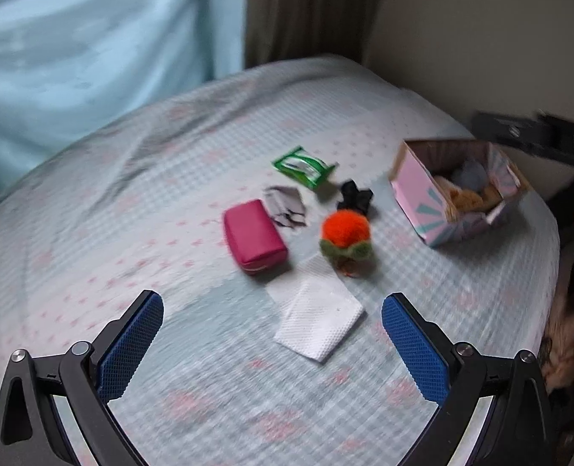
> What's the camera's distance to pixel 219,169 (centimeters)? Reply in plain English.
The z-distance from the camera to pixel 219,169 is 47.6 centimeters.
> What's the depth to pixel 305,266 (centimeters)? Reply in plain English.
Seen from the camera, pixel 305,266 lies at a depth of 37.9 centimeters.
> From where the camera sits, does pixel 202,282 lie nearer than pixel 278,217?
yes
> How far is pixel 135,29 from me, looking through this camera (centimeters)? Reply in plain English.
The picture puts pixel 135,29 at a depth of 53.1 centimeters.
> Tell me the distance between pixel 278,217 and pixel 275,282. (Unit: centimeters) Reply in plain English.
A string stretched from pixel 278,217 to pixel 275,282 would measure 10.9 centimeters.
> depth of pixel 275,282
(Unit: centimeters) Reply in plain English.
Pixel 275,282 lies at roughly 36.2 centimeters from the camera.
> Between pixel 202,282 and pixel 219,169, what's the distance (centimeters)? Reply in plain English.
The distance from pixel 202,282 to pixel 219,169 is 23.0 centimeters.
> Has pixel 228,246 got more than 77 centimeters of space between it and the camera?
no
